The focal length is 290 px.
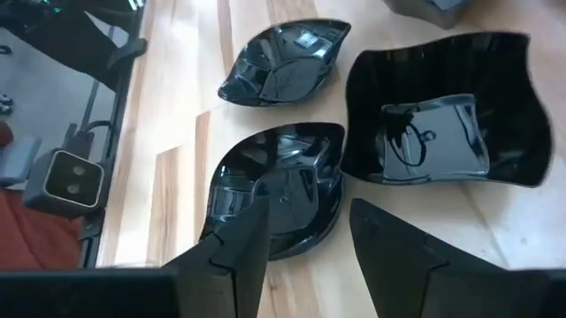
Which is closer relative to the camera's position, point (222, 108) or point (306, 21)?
point (306, 21)

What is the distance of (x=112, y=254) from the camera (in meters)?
0.243

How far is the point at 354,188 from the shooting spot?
0.177m

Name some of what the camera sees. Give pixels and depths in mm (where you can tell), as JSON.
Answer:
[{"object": "leaf-shaped dish", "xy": [275, 191]}, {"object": "square dish", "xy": [442, 111], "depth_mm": 169}]

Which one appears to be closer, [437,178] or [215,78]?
[437,178]

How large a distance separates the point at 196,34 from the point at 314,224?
284mm

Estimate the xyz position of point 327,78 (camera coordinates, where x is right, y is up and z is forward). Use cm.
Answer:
(3.5, 6.3, 22.2)

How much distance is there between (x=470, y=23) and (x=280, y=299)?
0.709 feet

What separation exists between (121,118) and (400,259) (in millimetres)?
347

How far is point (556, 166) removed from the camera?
0.138m

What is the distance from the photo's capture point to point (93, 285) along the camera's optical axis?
0.117 feet

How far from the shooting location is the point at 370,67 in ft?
0.575

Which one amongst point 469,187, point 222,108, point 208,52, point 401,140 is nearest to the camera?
point 469,187

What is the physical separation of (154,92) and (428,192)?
0.296 metres

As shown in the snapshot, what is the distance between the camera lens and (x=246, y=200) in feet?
0.595

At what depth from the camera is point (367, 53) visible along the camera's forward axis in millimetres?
172

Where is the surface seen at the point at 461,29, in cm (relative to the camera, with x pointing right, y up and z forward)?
(12.1, 8.8, 19.1)

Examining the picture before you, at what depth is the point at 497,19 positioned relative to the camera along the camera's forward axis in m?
0.183
